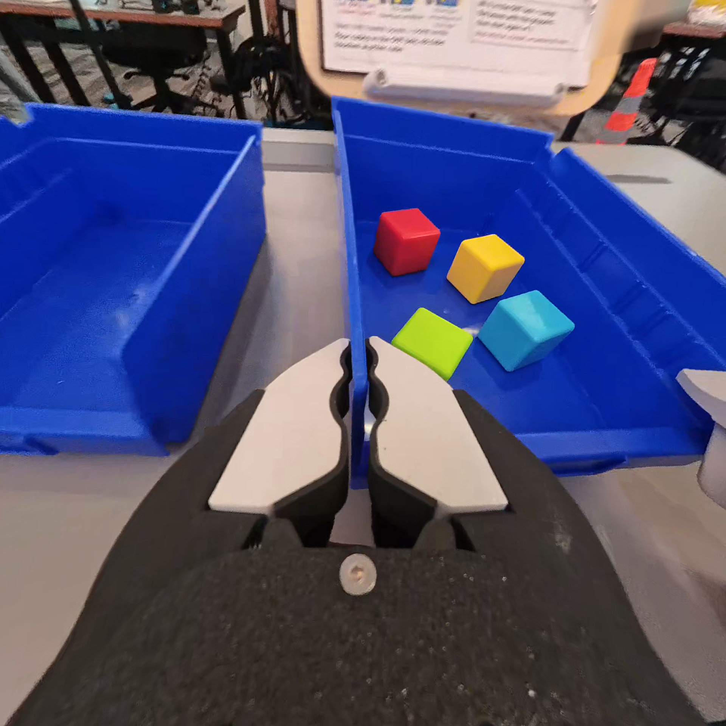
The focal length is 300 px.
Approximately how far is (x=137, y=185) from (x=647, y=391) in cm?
49.5

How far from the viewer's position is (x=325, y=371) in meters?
0.103

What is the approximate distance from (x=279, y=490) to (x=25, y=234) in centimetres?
37.7

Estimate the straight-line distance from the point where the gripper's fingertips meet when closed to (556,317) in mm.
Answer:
159

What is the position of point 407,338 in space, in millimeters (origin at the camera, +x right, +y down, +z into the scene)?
(27, -15, 188)

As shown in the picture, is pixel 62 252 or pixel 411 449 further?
pixel 62 252

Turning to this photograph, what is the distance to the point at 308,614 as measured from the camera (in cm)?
4.5

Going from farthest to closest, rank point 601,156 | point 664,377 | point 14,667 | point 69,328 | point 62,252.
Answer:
point 601,156 > point 62,252 > point 69,328 > point 664,377 > point 14,667

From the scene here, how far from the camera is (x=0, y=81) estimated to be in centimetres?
75.2

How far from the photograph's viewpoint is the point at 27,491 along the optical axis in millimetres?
180

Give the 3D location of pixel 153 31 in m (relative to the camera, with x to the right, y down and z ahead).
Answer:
(-1.154, -1.821, 1.676)

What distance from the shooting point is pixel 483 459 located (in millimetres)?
73

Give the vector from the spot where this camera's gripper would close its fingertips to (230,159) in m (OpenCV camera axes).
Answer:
(-0.130, -0.192, 0.159)

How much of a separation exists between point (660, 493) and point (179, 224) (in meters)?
0.502

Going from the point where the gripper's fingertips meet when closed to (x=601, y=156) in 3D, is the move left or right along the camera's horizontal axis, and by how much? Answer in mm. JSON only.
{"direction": "right", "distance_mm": 459}

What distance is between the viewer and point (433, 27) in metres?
0.294

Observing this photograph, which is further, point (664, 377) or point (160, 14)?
point (160, 14)

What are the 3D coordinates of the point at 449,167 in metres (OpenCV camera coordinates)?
(0.085, -0.191, 0.298)

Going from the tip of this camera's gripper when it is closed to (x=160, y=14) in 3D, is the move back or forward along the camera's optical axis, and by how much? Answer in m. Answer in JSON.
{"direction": "forward", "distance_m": 1.361}

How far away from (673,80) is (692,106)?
209mm

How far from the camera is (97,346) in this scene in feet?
0.798

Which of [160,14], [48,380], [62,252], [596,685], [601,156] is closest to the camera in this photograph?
[596,685]

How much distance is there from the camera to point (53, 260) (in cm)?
29.7

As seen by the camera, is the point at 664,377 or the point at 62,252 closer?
the point at 664,377

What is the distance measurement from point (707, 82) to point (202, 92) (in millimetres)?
3478

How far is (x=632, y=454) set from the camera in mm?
148

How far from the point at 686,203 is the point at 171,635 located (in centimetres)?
75.0
